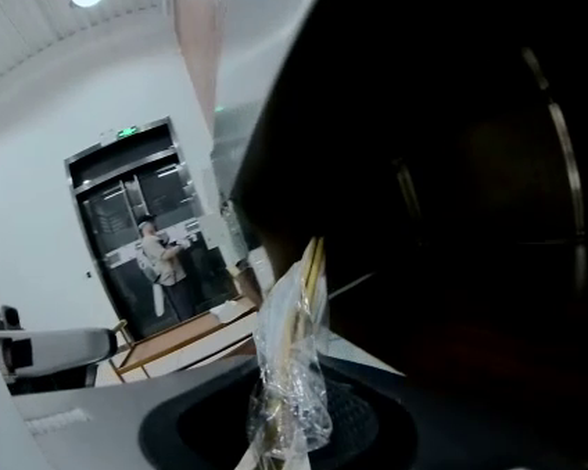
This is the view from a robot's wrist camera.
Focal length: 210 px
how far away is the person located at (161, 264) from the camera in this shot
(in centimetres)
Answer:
The depth is 277.2 centimetres.
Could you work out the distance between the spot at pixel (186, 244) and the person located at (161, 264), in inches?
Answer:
Somewhere around 19.0 inches.
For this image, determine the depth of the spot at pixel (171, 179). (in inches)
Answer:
Roughly 118.0 inches.
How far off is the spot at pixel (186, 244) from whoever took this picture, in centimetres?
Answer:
Maybe 303.0 centimetres.
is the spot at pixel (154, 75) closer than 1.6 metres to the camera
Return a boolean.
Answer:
False
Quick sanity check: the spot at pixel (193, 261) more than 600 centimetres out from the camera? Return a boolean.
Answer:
False
